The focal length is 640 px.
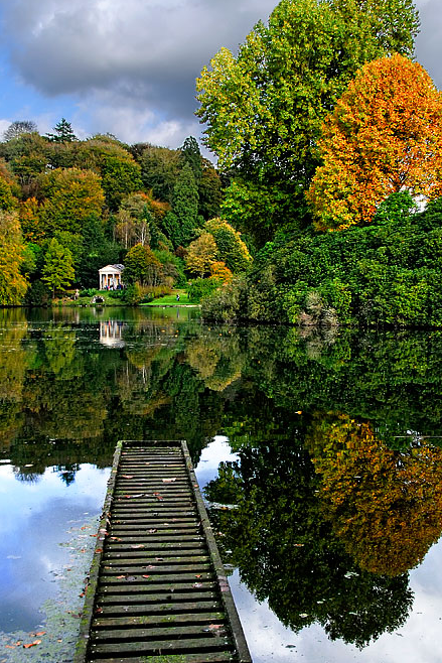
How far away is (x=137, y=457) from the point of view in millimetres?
9047

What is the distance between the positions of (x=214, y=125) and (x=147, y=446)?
1116 inches

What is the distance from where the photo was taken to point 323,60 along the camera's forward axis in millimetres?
33208

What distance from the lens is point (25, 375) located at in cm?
1796

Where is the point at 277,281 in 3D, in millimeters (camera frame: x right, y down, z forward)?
(3170, -2792, 36083)

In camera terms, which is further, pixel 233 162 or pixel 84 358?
pixel 233 162

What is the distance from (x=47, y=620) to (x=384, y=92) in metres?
30.0

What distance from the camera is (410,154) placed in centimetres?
3113

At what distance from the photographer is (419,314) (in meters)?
29.7

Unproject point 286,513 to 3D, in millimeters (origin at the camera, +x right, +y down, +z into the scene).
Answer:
(733, 2037, 7153)

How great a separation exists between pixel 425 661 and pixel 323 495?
335cm

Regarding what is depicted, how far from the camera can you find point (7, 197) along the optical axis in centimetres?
7235

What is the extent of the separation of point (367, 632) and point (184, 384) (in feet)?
40.1

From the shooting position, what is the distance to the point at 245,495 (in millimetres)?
7853

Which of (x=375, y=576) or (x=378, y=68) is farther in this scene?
(x=378, y=68)

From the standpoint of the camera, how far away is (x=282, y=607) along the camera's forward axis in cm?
514

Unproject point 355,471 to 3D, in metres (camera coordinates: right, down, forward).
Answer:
(1.85, 1.91, 8.75)

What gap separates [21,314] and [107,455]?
4446cm

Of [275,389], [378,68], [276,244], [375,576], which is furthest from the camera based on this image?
[276,244]

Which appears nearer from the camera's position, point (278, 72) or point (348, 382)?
point (348, 382)

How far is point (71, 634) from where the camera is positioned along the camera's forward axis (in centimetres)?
468

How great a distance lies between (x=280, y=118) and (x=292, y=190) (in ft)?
13.3

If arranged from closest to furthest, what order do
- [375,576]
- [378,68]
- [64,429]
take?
[375,576] → [64,429] → [378,68]
